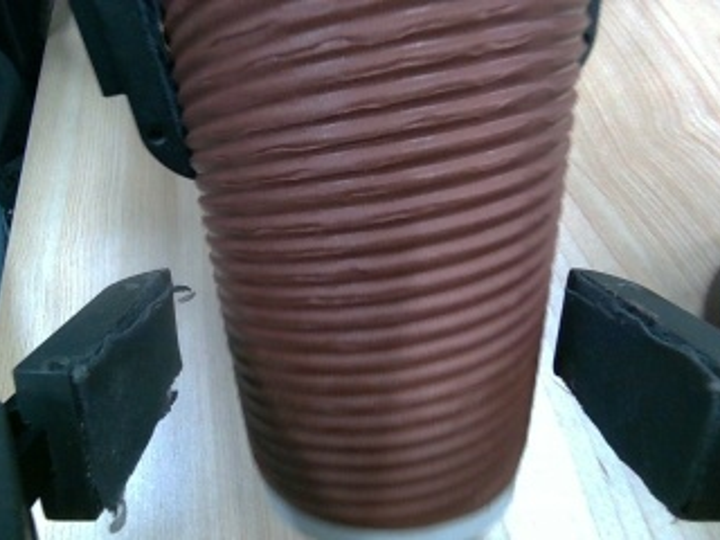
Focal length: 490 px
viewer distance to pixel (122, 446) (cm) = 6.7
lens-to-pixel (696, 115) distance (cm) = 22.5
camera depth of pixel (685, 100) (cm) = 23.0
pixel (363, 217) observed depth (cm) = 5.6
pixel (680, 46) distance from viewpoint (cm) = 24.9
